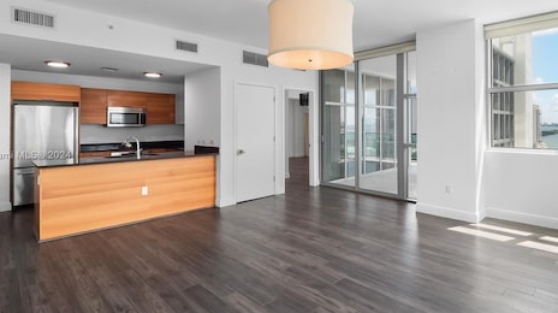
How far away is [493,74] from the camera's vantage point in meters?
4.62

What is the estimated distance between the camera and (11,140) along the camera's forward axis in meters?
5.93

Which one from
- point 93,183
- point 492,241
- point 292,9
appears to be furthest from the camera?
point 93,183

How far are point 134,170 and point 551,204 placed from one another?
18.6ft

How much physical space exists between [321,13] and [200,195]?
13.1ft

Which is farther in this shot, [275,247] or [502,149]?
[502,149]

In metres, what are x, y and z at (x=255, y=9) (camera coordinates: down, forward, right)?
(-1.81, 4.08, -0.27)

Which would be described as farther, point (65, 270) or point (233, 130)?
point (233, 130)

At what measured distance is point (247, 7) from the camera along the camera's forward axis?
4046 millimetres

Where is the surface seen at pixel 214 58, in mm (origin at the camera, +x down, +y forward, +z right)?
(-1604, 5477, -1031)

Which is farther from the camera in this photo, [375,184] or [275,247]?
[375,184]

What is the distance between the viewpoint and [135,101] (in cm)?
727

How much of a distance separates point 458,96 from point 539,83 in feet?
3.31

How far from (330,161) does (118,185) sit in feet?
14.1

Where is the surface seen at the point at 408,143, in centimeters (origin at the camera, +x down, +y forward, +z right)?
(-23, 570, 231)

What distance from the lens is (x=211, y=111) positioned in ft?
19.2

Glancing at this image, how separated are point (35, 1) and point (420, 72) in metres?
5.03

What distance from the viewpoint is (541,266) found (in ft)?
9.75

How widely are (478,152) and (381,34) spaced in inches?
90.5

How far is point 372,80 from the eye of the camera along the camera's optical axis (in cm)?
657

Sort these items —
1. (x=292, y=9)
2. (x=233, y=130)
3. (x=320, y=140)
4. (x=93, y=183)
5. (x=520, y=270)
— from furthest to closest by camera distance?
1. (x=320, y=140)
2. (x=233, y=130)
3. (x=93, y=183)
4. (x=520, y=270)
5. (x=292, y=9)

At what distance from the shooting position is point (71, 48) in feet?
14.5

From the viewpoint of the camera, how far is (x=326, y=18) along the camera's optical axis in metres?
2.36
